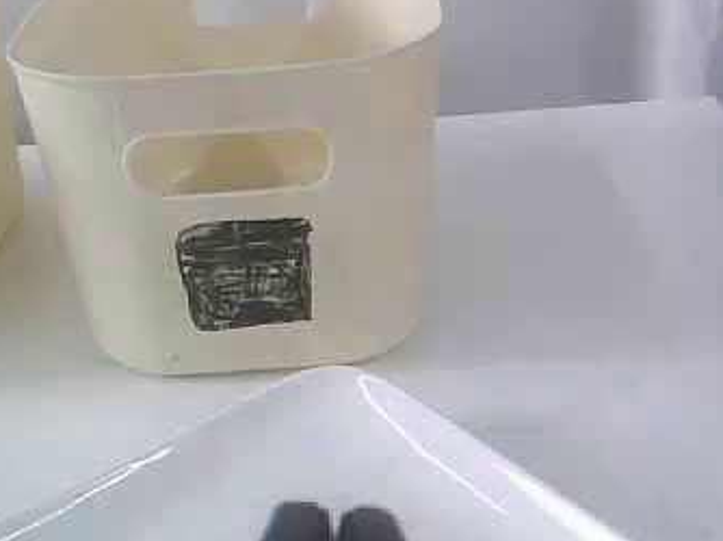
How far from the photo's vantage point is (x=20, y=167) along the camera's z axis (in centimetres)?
69.8

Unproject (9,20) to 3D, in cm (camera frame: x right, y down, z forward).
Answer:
(-24.6, -17.4, 74.6)

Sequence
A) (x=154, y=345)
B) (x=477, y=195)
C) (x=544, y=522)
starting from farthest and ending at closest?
(x=477, y=195)
(x=154, y=345)
(x=544, y=522)

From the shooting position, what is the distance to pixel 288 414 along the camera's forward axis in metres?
0.428

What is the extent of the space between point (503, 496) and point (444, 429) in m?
0.037

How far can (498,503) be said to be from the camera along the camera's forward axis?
0.387 meters

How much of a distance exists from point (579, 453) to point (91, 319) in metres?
0.224

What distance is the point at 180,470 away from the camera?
397mm

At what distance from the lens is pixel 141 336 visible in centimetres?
46.8

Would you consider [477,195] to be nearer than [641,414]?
No

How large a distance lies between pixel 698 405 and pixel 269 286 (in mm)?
185

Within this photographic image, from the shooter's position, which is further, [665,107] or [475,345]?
[665,107]

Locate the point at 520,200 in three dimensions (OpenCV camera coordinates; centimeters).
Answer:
(9.5, -4.2, 63.9)

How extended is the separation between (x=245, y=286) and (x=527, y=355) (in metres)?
0.135

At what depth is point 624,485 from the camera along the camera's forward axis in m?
0.405

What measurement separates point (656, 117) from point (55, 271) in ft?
1.344

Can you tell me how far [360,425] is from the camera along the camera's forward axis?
428 mm

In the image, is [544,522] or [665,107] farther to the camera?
[665,107]

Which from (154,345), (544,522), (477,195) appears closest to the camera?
(544,522)

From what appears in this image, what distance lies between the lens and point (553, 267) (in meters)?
0.561

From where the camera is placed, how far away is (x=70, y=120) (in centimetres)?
40.3

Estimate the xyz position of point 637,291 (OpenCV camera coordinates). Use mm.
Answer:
(136, 10, 533)

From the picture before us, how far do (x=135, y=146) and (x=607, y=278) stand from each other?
0.849 feet
